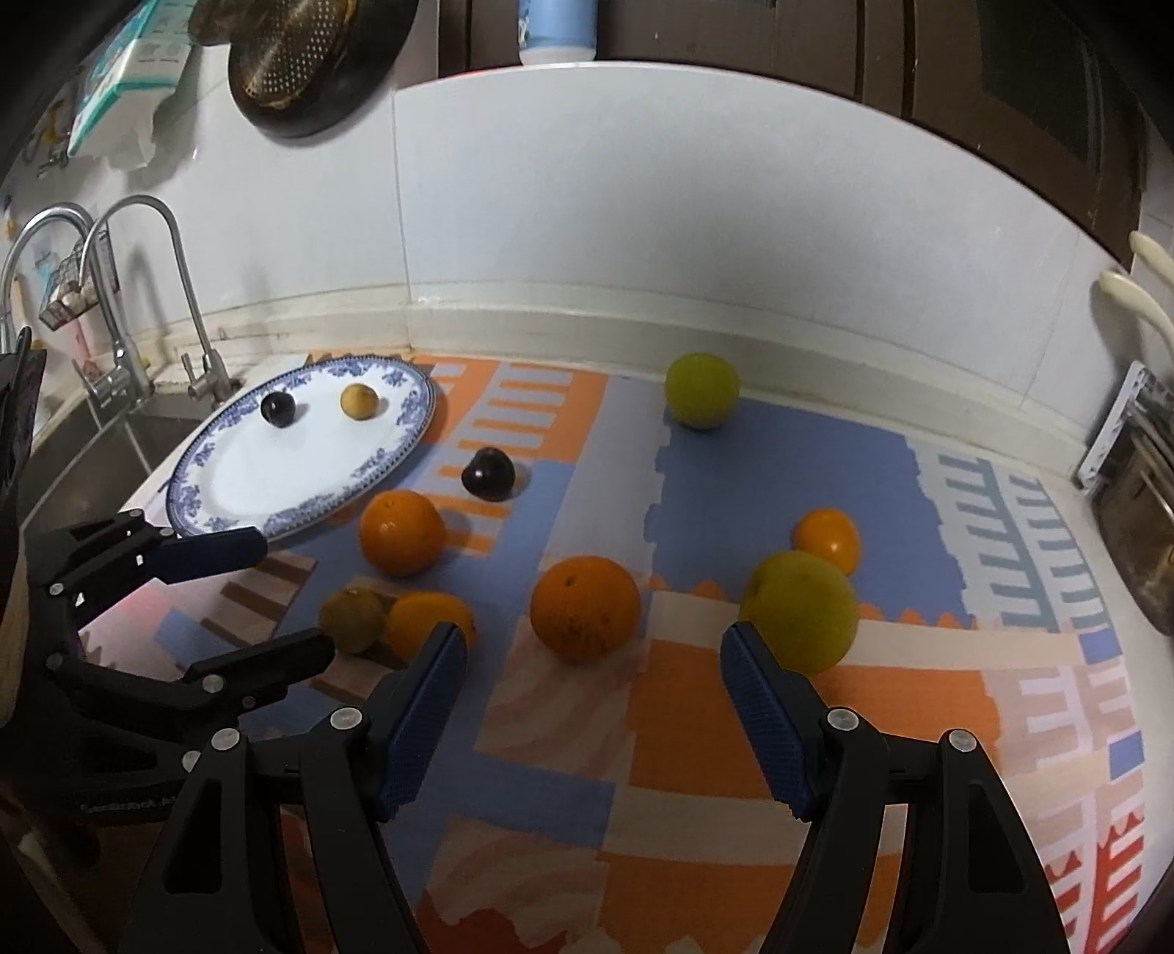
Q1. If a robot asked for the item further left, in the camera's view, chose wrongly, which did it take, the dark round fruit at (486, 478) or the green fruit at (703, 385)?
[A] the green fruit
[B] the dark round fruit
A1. A

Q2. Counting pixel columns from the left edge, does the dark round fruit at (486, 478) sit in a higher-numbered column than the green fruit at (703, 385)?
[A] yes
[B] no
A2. B

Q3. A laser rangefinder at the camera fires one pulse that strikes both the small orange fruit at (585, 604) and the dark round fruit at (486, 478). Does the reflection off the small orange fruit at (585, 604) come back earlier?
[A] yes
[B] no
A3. A

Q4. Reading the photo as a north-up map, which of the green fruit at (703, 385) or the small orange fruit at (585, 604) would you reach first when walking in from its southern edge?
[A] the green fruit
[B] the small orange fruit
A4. B

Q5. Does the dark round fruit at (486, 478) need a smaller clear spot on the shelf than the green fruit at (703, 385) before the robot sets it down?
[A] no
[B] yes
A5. B

